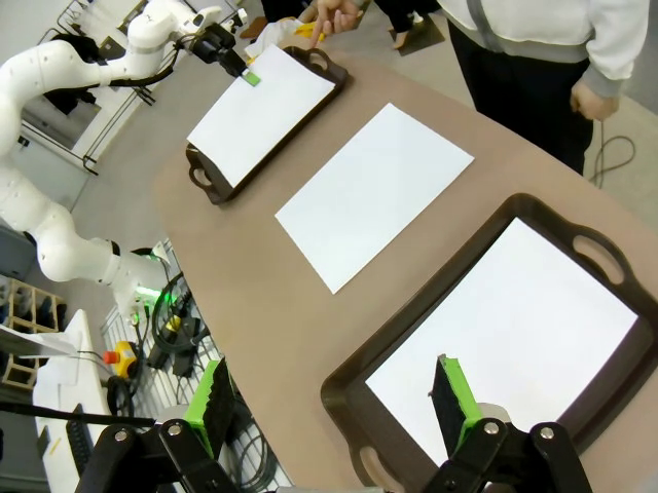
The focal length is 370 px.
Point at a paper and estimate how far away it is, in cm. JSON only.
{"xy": [396, 164], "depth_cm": 58.1}
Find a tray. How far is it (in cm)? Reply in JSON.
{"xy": [366, 425], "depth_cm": 45.1}
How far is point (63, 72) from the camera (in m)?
0.533
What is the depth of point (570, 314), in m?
0.375
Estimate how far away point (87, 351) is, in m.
1.033
